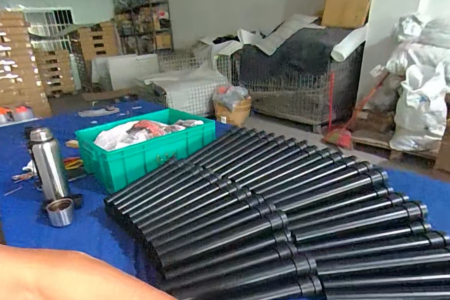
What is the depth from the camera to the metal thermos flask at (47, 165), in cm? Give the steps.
Opposite edges: (38, 127), (58, 200)
True size parallel to the image plane ~ 21.2 cm
Size in the image = sqrt((58 - 38)**2 + (200 - 127)**2) = 76 px
Focal length ~ 280 px
Distance from the camera = focal length * true size / size in the image = 280 * 21.2 / 76 = 78.1 cm
